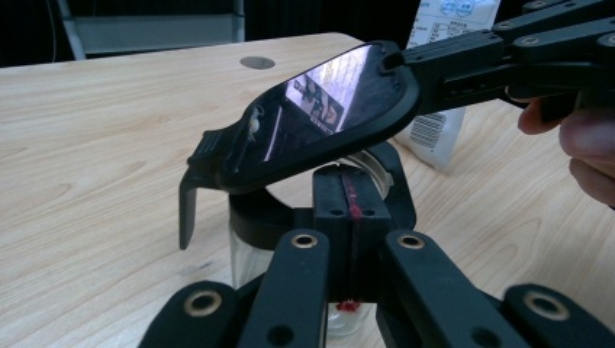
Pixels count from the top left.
* **Euclidean the carton at (x=446, y=141)–the point at (x=501, y=173) (inches):** 2.9
* **the carton at (x=446, y=141) camera distance (inches):** 11.0
* **depth margin the point at (x=155, y=292) over the point at (x=470, y=77) (inches):** 2.2
* **sensor-to-point at (x=264, y=131) distance (inches):** 4.7
* **nearest to cam (the point at (x=221, y=16)|the point at (x=7, y=222)):** point at (x=7, y=222)
